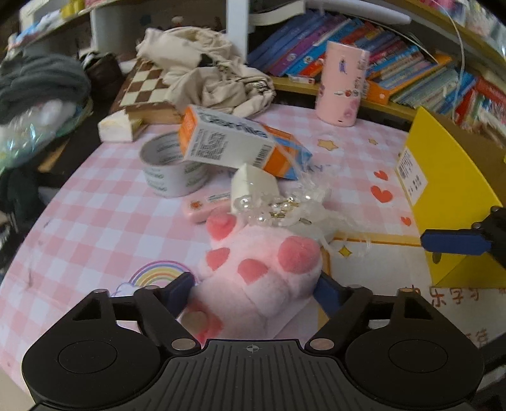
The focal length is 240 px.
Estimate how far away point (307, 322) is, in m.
0.173
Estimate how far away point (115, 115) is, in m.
0.318
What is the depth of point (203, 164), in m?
0.252
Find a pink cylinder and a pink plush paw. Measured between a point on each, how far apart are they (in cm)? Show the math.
Pink cylinder: pixel (343, 85), depth ≈ 34.8 cm
Pink plush paw: pixel (262, 269), depth ≈ 11.8 cm
Offset in the image plane ≈ 30.2 cm
Depth offset = 34.8 - 11.8 = 23.0 cm
Distance = sqrt(offset in the image plane^2 + depth offset^2) = sqrt(30.2^2 + 23.0^2) = 38.0 cm
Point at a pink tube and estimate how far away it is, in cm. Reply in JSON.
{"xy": [206, 205], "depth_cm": 22.4}
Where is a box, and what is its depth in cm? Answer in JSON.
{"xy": [443, 196], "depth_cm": 19.8}
